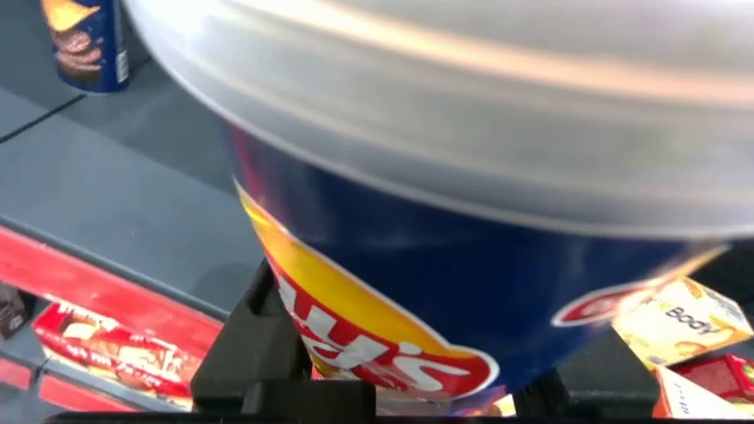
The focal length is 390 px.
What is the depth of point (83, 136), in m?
0.354
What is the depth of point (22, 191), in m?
0.301
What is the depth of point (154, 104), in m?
0.413
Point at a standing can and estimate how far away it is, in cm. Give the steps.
Position in the image: (86, 42)
Edges: (54, 50), (121, 39)
Size in pixels = √((121 − 54)² + (50 − 39)²) = 68 px
Actual size ≈ 6.1 cm
Distance from the camera = focal length × actual size ÷ size in pixels = 390 × 6.1 ÷ 68 = 35.0 cm
